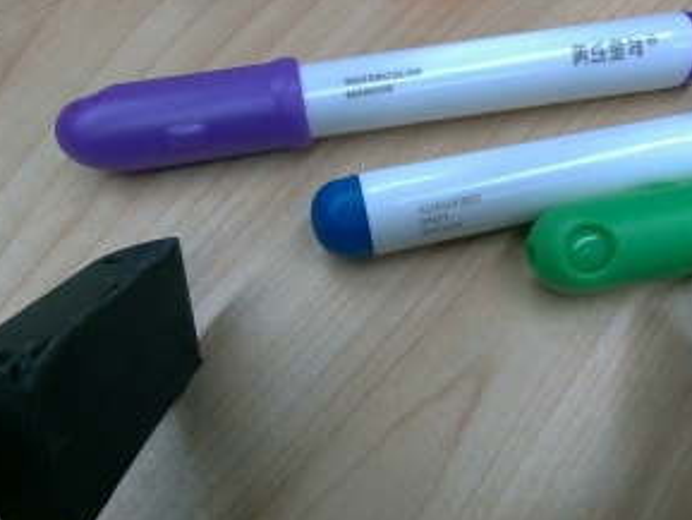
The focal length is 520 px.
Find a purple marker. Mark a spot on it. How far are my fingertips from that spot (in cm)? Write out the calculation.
Where the fingertips would meet: at (437, 255), depth ≈ 10.8 cm
Purple marker: at (199, 116), depth ≈ 9.8 cm
Forward = object depth - fingertip depth = 9.8 - 10.8 = -1.0 cm
Right of the fingertips ≈ -4.5 cm
Down from the fingertips ≈ -2.6 cm
Total distance = sqrt(forward^2 + right^2 + down^2) = sqrt((-1.0)^2 + (-4.5)^2 + (-2.6)^2) = 5.3 cm
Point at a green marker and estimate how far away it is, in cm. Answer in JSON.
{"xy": [638, 236], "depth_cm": 8.8}
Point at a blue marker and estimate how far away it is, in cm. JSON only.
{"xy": [422, 202], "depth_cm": 9.2}
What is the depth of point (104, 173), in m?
0.11
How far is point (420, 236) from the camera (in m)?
0.09
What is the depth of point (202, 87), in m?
0.10
